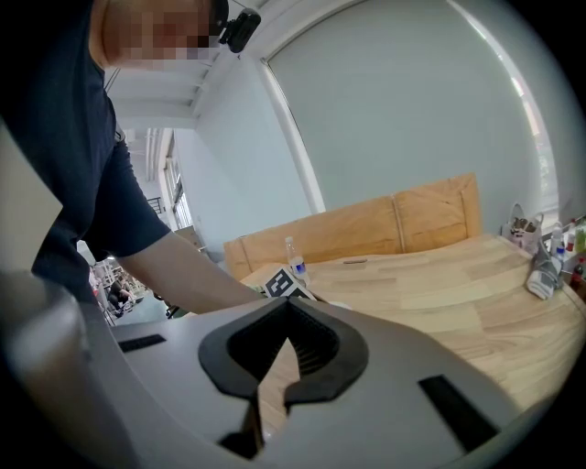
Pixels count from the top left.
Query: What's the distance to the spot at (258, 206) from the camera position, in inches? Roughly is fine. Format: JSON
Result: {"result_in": 47}
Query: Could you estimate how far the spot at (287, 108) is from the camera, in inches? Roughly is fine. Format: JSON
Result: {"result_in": 36}
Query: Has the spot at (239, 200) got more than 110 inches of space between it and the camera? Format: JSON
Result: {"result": false}
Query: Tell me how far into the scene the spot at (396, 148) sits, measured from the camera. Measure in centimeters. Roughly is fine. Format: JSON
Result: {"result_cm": 65}
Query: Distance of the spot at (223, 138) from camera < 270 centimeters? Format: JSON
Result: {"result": true}
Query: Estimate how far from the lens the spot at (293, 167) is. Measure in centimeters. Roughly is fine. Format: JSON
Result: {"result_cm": 83}
